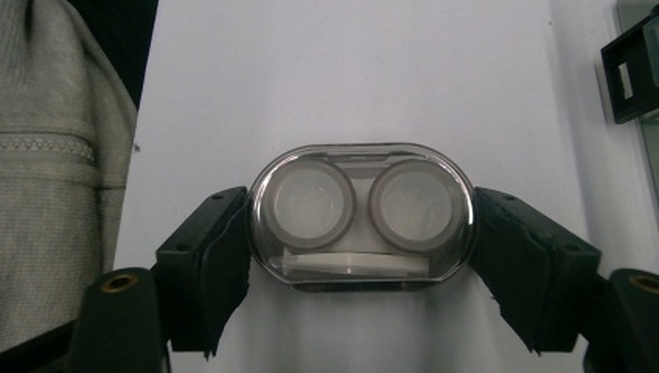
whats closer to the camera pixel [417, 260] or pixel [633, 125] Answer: Pixel [417, 260].
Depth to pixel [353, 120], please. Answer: Around 11.8 centimeters.
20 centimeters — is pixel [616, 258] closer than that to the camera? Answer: Yes.
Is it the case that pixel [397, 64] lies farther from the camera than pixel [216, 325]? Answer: Yes.
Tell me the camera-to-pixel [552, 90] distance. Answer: Around 11.8 centimeters.
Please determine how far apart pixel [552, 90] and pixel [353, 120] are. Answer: Around 7.1 centimeters.
